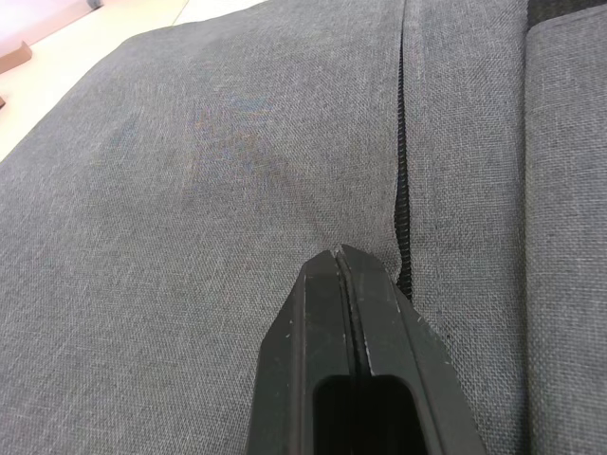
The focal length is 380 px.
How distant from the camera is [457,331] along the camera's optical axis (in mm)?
76

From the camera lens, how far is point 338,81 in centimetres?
11.5

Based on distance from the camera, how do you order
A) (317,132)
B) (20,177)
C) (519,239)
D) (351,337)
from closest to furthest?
(351,337), (519,239), (317,132), (20,177)

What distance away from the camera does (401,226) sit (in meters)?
0.089

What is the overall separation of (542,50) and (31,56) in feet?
1.493

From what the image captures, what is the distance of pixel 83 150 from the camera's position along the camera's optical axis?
14.1cm

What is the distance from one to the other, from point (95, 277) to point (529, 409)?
11.3cm

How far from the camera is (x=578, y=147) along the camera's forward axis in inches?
3.45

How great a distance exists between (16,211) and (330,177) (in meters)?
0.117

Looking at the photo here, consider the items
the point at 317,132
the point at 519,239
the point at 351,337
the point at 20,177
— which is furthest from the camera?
the point at 20,177

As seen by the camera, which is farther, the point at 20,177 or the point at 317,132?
the point at 20,177

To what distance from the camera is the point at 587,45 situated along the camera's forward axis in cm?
10.2

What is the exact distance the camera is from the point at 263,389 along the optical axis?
0.055 m

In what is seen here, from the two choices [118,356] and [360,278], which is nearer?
[360,278]

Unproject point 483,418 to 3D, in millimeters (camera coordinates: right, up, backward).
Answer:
(32, -35, -67)

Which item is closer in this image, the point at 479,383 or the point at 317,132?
the point at 479,383

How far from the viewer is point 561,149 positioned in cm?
9.0

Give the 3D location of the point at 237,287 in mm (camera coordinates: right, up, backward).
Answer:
(-17, -16, -97)

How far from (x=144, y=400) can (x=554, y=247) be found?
10.0cm

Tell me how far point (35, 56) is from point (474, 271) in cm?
46.3

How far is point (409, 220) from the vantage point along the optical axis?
3.48 inches

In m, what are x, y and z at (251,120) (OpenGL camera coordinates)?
(-0.017, 0.034, -0.119)

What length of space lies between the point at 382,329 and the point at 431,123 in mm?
59
